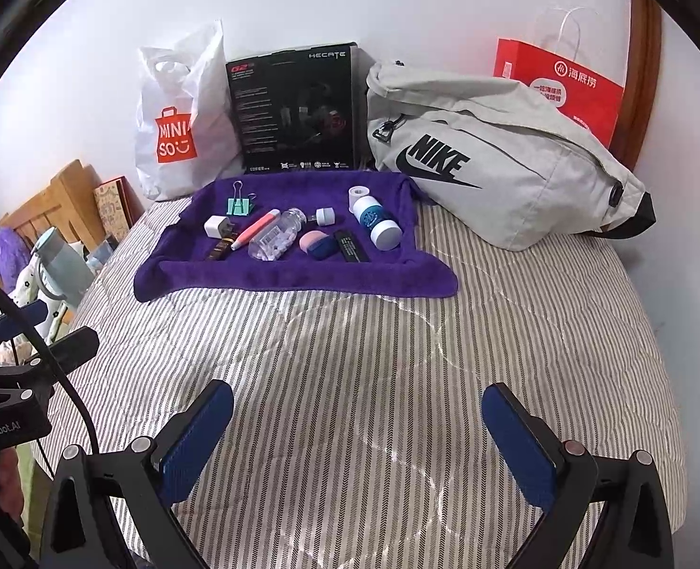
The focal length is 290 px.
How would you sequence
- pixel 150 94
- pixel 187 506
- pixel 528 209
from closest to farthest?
pixel 187 506, pixel 528 209, pixel 150 94

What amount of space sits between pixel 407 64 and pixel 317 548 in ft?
2.076

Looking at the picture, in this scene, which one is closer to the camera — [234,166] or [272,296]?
[272,296]

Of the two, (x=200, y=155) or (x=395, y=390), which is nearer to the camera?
(x=395, y=390)

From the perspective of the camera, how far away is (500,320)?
27.8cm

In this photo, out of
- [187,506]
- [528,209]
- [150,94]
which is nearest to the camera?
[187,506]

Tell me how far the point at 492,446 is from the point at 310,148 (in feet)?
1.625

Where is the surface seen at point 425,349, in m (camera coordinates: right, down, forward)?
(0.071, 0.061, 0.263)

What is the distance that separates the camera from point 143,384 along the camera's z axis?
244 millimetres

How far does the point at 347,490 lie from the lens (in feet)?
0.597

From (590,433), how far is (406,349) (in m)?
0.213

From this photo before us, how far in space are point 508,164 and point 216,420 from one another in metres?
0.353

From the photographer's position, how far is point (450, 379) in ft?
0.790

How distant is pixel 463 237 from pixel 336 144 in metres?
0.263

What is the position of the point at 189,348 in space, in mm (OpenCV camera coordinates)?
(-174, 67, 276)

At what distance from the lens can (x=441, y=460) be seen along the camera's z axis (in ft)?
0.632

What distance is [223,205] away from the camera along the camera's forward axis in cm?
43.9

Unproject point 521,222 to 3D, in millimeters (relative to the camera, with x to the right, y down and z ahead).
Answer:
(206, -77, 303)

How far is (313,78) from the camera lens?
370 millimetres

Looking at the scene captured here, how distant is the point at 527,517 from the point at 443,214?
0.386 m

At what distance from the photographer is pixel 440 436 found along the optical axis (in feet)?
0.675

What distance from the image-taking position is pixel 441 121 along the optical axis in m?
0.349

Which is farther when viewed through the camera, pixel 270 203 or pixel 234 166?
pixel 234 166
